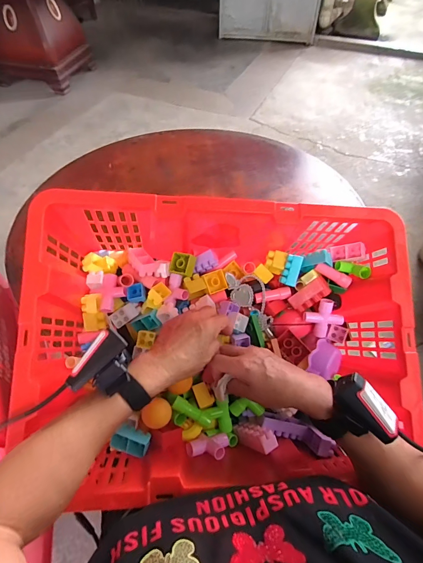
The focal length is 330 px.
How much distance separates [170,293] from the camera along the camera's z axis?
493mm

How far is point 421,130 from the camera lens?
1855mm

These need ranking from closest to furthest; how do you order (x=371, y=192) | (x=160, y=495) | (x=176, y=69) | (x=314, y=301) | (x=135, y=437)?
(x=160, y=495) → (x=135, y=437) → (x=314, y=301) → (x=371, y=192) → (x=176, y=69)

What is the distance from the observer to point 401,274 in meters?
0.434

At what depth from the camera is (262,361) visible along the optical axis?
1.306ft

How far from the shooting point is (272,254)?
50.7cm

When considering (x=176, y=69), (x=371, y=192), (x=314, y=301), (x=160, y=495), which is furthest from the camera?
(x=176, y=69)

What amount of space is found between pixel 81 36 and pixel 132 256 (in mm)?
2389

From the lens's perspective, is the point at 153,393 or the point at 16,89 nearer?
the point at 153,393

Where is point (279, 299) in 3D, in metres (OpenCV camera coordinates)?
(0.105, 0.027, 0.508)

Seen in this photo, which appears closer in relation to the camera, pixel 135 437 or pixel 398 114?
pixel 135 437

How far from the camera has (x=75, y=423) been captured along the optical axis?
0.320 metres

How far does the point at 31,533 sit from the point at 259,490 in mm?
203

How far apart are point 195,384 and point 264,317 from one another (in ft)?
0.463

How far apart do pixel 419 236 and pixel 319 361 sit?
49.76 inches

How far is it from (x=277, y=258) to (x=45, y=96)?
91.10 inches

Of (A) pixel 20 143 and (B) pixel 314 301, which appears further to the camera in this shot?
(A) pixel 20 143

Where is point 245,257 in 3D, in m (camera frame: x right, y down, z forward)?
(0.055, -0.040, 0.538)

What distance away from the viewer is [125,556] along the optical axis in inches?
10.26

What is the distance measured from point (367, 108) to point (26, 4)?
6.631 ft

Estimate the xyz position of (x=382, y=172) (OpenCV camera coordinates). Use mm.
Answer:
(867, -552, 1677)

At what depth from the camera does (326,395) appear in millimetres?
368

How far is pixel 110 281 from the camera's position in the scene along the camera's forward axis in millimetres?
491
